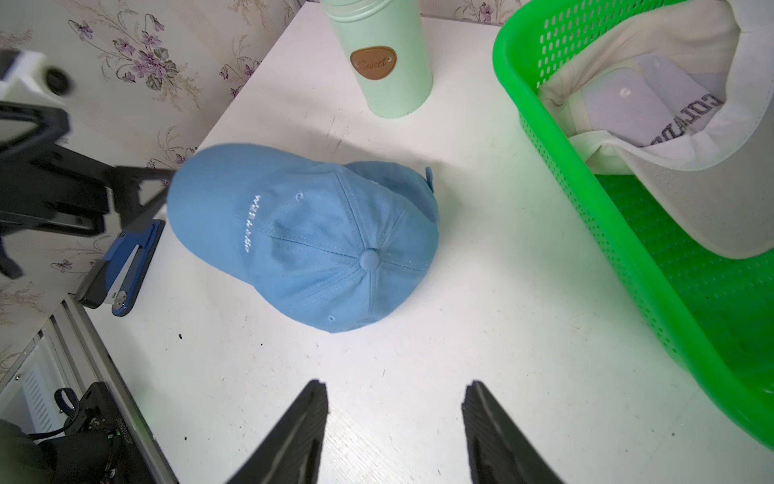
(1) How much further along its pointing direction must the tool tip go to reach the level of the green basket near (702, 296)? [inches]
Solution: 4.9
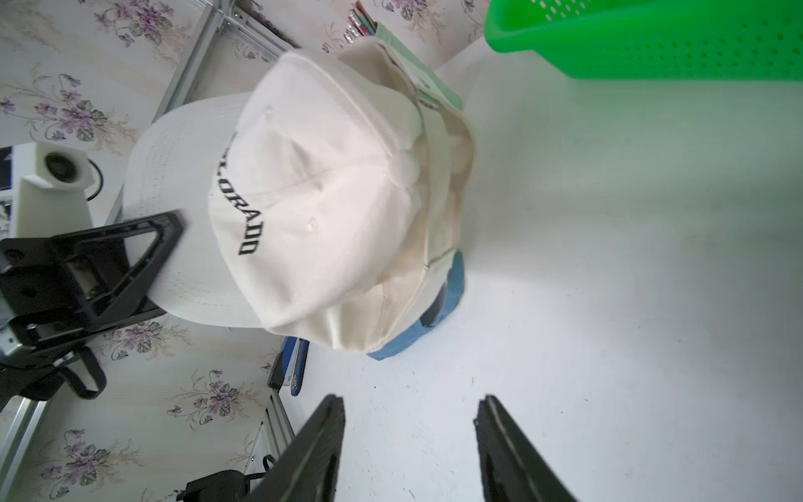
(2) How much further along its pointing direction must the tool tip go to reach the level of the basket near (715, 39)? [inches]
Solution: 4.8
